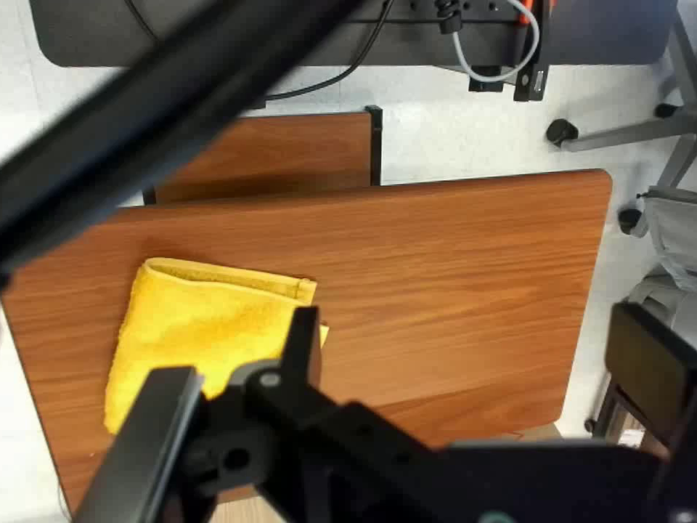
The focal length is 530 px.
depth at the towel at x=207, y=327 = 48.0 cm
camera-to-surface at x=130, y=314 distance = 46.3 cm
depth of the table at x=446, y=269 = 53.3 cm
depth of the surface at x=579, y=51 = 50.1 cm
